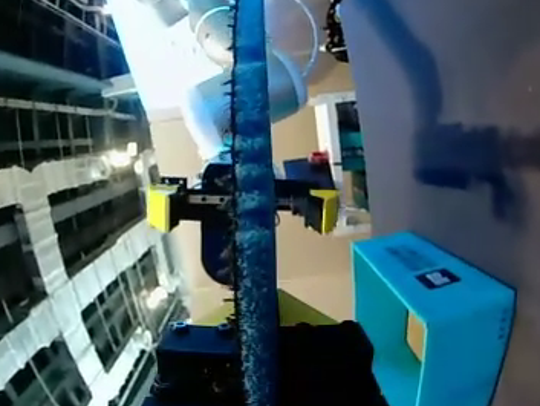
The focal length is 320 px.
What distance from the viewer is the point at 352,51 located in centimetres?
85.2

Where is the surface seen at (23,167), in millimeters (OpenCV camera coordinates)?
(-3994, -446, 4122)

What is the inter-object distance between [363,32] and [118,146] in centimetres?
728.9

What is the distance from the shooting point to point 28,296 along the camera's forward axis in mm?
4143

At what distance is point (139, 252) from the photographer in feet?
22.55

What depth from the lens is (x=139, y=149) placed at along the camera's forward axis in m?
7.38

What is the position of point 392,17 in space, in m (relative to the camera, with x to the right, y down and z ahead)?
(0.249, -0.365, 0.539)

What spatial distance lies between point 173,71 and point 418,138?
1.67 meters

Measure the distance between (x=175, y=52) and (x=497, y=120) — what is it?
1.80 meters

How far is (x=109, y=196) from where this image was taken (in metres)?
6.44

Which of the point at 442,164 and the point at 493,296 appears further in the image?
the point at 442,164

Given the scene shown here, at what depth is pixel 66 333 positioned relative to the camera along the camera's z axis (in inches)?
174.49

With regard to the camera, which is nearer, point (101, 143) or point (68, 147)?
point (68, 147)

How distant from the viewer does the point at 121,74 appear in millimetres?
6577

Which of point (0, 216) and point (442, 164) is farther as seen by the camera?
point (0, 216)

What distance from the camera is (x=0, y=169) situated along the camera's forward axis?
141.65 inches

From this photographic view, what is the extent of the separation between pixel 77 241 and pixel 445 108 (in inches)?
252.50
